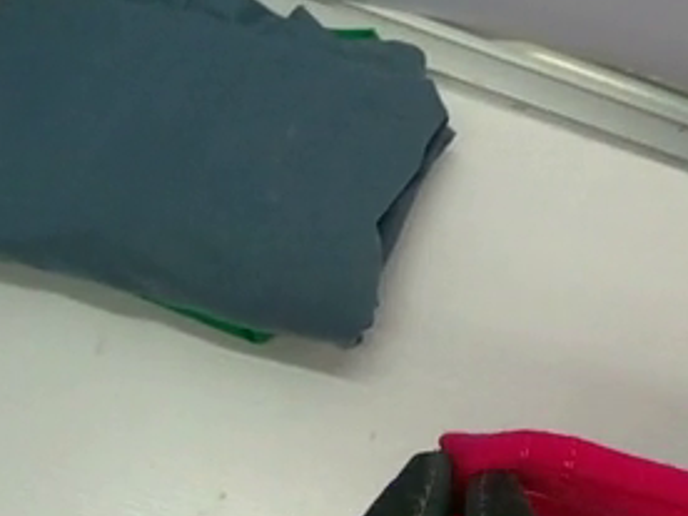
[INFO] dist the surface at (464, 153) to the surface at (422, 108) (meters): 0.081
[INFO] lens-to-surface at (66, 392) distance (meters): 0.575
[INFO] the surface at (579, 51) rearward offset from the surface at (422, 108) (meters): 0.091
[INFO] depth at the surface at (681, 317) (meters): 0.611
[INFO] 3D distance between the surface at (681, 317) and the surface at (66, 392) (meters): 0.378
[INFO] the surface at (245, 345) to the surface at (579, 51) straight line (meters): 0.309
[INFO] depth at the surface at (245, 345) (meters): 0.592
